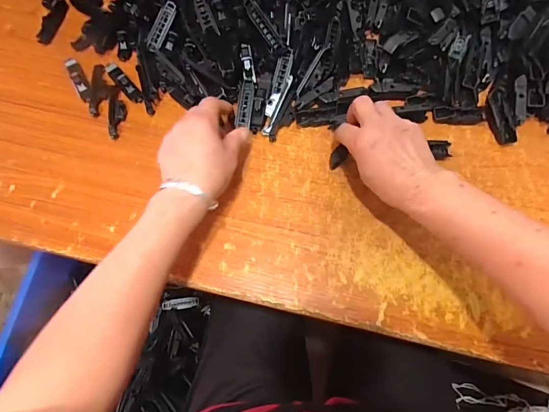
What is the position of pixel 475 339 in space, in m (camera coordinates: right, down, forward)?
(0.213, 0.142, 0.358)

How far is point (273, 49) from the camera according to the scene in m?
0.45

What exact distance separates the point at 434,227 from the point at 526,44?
0.31 meters

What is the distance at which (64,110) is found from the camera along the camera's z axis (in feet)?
1.51

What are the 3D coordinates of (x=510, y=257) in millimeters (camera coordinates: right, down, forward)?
(185, 40, 266)

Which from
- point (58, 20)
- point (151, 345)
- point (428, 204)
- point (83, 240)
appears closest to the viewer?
point (428, 204)

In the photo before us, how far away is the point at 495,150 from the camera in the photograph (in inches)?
17.25

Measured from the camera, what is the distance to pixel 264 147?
44.5 centimetres

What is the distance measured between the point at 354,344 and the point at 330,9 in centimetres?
47.6

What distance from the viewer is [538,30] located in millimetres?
433

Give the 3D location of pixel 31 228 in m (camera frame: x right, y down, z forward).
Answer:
(-0.292, 0.027, 0.407)

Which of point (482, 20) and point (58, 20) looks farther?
point (58, 20)

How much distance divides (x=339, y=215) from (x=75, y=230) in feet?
1.04

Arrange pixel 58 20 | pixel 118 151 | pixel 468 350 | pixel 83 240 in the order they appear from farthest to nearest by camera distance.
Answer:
pixel 58 20
pixel 118 151
pixel 83 240
pixel 468 350

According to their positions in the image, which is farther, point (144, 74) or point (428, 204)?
point (144, 74)

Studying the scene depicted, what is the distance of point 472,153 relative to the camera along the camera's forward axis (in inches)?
17.19

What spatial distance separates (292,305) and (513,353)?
0.781ft

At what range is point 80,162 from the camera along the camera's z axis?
0.44 m

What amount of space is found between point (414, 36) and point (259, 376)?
484 millimetres

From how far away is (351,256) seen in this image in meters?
0.40

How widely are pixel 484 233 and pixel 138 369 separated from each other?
64.2cm

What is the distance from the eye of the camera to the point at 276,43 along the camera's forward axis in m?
0.45

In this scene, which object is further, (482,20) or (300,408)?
(482,20)
